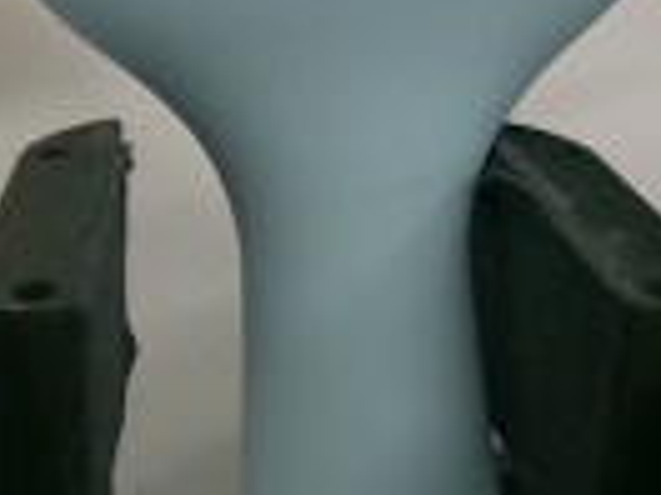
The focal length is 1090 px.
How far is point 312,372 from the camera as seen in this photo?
0.093 metres

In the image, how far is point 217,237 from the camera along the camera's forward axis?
0.816 ft

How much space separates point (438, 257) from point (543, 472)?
0.020 m

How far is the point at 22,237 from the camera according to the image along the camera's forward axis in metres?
0.080

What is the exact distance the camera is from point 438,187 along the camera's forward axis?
96 millimetres

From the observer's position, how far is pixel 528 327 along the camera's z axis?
88 mm

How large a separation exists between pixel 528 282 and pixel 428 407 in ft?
0.046

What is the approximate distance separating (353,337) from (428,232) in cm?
1.1

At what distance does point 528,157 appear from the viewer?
0.313ft

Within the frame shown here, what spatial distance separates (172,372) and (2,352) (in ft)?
0.496

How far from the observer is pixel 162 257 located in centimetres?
23.9

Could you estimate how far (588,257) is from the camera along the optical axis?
7.9cm

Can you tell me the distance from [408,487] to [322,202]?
24 millimetres

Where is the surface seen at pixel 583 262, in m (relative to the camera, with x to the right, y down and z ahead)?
(0.017, 0.001, 0.079)

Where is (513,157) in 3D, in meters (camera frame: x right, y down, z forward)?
(0.015, -0.008, 0.096)

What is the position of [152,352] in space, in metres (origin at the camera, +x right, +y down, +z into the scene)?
(-0.037, 0.021, 0.222)

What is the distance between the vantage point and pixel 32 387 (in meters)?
0.072
